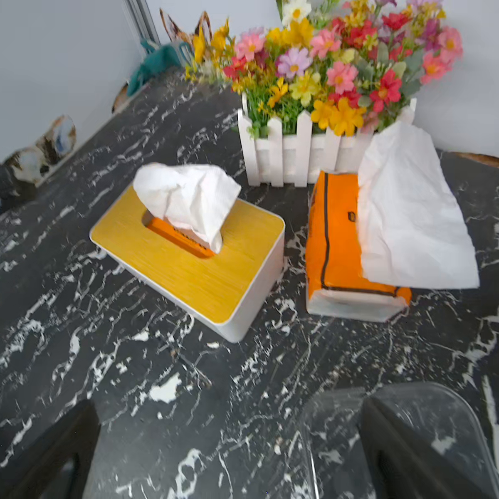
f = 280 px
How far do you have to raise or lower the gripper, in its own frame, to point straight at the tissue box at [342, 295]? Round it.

Down by 7 cm.

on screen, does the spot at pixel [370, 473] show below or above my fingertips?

Below.

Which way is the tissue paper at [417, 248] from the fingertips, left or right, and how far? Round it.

Right by 17 cm.

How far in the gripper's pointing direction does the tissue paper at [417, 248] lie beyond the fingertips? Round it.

Around 17 cm.

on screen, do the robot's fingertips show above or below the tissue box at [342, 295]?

Below.

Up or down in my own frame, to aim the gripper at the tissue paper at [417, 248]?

Down.

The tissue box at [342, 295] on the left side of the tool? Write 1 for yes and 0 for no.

0

